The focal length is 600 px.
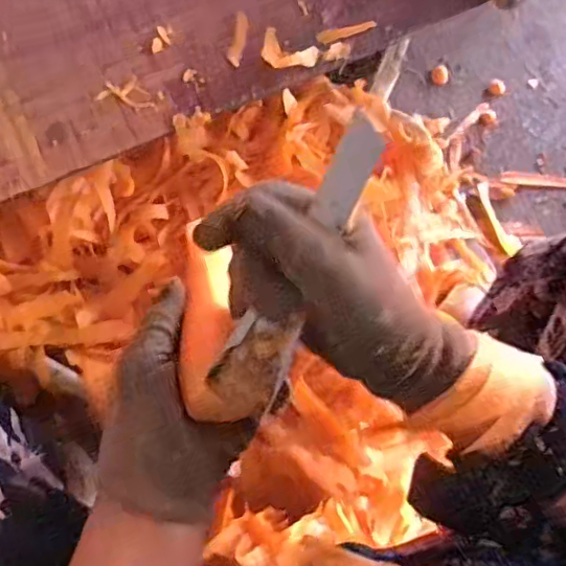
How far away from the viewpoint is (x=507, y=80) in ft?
3.091

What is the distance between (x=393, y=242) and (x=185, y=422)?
0.264 m

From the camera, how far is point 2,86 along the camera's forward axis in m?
0.476

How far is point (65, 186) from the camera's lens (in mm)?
511

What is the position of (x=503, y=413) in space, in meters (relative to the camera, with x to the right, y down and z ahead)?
(0.110, 0.063, 0.321)

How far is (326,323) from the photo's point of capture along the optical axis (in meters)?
0.310

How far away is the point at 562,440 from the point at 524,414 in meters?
0.031

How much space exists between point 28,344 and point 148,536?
0.241 m

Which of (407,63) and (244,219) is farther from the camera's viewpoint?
(407,63)

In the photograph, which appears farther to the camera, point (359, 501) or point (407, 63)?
point (407, 63)

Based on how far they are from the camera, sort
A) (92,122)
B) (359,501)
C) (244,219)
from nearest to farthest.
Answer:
1. (244,219)
2. (92,122)
3. (359,501)

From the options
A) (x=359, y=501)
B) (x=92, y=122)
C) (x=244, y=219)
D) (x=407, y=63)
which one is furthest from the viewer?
(x=407, y=63)

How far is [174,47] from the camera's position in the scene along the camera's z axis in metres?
0.498

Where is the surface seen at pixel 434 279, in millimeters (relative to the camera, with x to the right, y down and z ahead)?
(189, -9, 777)

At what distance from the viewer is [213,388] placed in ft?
1.087

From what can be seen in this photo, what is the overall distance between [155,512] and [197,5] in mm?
412

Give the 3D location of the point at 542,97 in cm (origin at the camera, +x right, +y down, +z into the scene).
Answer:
(41.0, -29.8, 94.8)

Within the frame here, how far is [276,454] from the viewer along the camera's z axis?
49.1 centimetres

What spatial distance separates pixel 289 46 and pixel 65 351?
0.328 metres

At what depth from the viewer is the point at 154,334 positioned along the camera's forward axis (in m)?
0.358

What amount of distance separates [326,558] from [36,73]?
0.426 meters

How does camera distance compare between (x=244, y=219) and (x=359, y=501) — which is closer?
(x=244, y=219)

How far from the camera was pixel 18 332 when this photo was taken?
0.507 m
